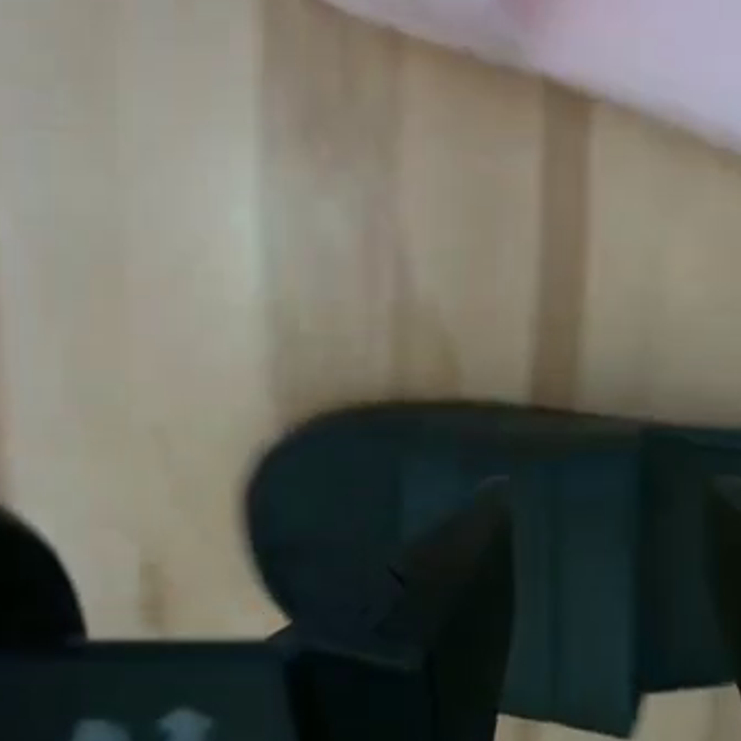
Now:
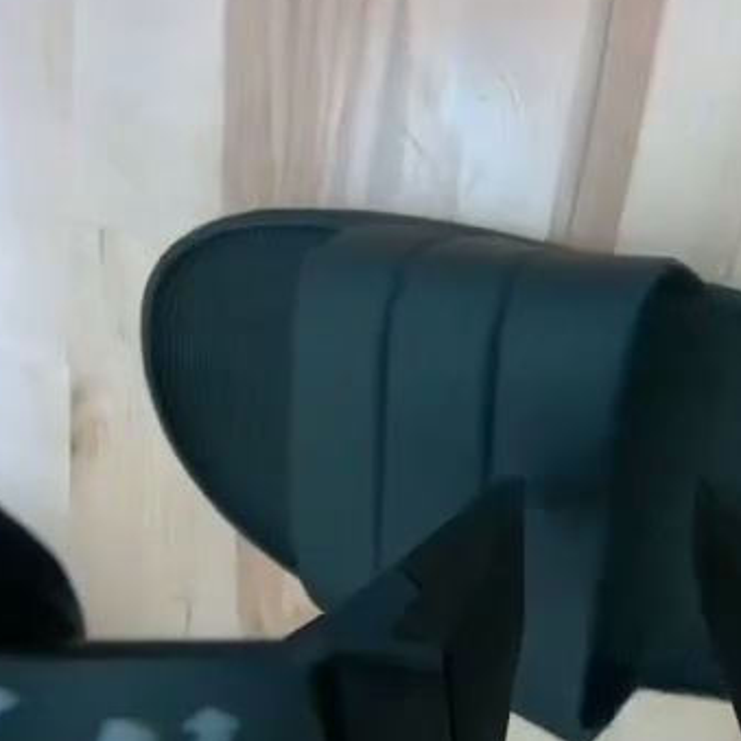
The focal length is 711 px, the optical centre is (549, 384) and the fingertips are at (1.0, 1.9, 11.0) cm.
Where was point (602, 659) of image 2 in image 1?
[640, 669]
